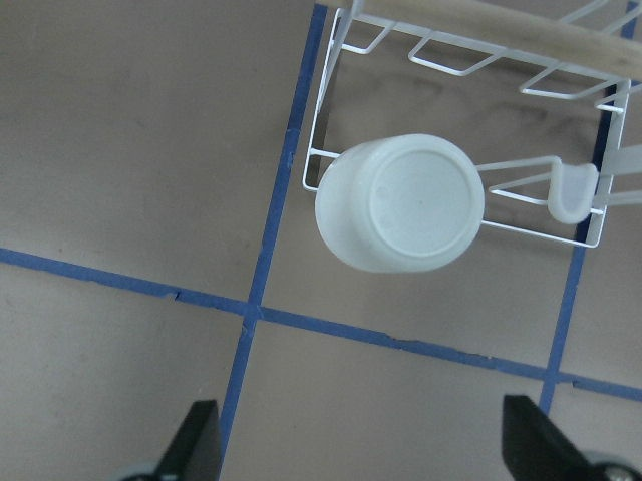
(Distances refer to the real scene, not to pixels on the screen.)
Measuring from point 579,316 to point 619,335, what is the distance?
0.037 meters

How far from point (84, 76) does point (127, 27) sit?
4.6cm

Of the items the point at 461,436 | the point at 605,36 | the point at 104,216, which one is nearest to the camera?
the point at 605,36

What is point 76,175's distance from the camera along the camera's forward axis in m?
0.331

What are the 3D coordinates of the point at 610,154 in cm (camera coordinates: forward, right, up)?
(35.4, 21.9, 6.5)

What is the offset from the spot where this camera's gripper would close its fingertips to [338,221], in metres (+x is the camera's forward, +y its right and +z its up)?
(0.059, -0.005, 0.066)

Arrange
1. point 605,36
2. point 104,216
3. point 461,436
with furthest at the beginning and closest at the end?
point 461,436 > point 104,216 > point 605,36

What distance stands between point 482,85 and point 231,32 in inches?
7.42

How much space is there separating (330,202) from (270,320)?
5.69 inches

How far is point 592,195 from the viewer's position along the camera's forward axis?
0.201 m

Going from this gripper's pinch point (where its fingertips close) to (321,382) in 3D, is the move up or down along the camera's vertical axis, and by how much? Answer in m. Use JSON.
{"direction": "down", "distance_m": 0.049}

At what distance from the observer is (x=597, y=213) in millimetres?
357

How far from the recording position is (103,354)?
1.108ft

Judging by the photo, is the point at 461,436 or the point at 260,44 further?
the point at 461,436

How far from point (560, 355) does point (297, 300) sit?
0.209 meters

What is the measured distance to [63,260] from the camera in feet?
1.093

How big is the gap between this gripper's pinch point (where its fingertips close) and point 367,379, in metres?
0.200

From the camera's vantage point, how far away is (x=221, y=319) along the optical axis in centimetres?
34.3

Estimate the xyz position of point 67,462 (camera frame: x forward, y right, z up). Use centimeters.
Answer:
(33.9, -18.7, -16.2)

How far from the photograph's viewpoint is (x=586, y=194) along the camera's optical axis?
200mm

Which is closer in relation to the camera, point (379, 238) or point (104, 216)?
point (379, 238)

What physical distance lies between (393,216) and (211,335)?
204 millimetres

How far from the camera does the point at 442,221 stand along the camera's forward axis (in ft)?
0.634

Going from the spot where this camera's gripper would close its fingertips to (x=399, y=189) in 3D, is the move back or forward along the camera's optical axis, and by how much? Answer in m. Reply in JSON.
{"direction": "forward", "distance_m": 0.031}

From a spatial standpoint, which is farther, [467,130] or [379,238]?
[467,130]

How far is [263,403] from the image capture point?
348 millimetres

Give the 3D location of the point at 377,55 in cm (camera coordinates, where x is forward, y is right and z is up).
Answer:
(34.1, 4.0, 13.5)
